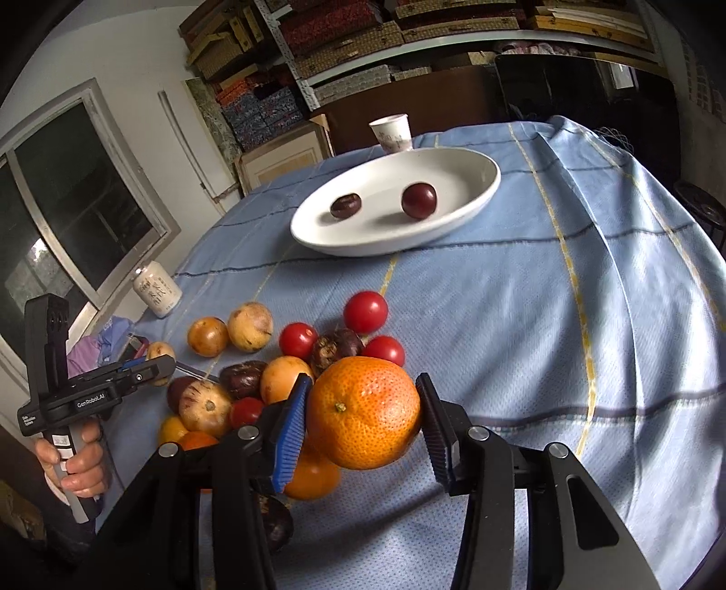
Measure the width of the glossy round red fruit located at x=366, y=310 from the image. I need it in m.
0.031
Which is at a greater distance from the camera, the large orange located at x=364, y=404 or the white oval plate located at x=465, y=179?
white oval plate
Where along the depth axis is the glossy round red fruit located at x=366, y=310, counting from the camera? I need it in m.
0.193
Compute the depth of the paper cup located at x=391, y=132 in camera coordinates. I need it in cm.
42.9
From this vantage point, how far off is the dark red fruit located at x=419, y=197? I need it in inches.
10.1
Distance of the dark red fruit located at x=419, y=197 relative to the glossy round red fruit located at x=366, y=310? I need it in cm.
13.9
